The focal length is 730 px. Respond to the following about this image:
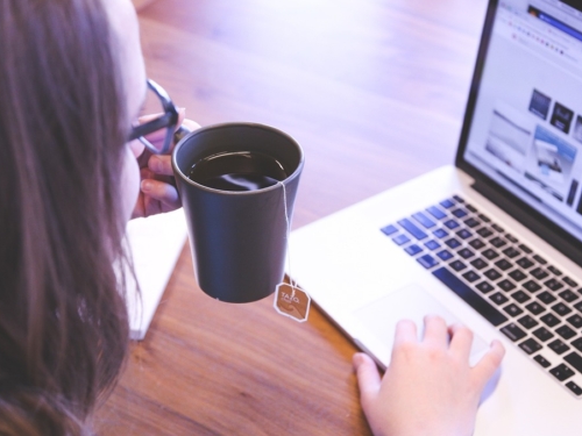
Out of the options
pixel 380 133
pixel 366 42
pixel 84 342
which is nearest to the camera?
pixel 84 342

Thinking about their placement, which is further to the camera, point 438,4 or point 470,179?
point 438,4

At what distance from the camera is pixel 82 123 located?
48 centimetres

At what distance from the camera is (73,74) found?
18.2 inches

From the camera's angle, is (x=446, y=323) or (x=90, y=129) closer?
(x=90, y=129)

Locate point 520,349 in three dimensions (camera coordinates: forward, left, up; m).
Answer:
(0.78, -0.25, -0.14)

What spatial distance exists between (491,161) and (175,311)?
1.51ft

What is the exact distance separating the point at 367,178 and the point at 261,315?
0.28m

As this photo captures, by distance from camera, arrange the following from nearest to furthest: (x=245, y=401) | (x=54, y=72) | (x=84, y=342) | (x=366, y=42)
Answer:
(x=54, y=72) < (x=84, y=342) < (x=245, y=401) < (x=366, y=42)

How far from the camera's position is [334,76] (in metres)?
1.21

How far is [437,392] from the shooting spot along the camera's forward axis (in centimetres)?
71

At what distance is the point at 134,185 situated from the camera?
0.61m

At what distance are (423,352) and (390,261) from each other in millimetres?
168

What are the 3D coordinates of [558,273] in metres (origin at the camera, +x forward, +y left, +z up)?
(0.87, -0.32, -0.07)

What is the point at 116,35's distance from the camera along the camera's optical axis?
1.65ft

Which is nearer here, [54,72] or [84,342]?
[54,72]

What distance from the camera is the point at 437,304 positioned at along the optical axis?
835 millimetres

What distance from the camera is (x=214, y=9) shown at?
1.35 m

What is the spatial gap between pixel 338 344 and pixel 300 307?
0.11 metres

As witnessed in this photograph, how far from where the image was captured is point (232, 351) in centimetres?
78

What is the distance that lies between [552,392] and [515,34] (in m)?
0.42

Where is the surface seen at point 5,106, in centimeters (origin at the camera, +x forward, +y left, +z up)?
(43, 17, 7)

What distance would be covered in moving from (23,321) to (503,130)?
65 cm
